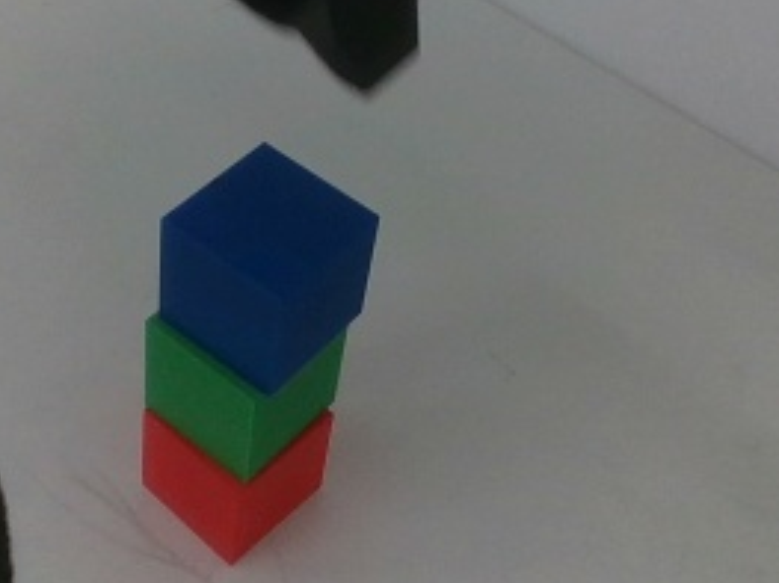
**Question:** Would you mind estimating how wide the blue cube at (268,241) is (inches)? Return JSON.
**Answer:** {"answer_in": 2.7}

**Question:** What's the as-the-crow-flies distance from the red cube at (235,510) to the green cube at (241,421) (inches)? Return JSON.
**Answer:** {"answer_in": 2.2}

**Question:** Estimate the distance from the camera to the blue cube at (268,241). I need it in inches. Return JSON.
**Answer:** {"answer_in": 16.3}

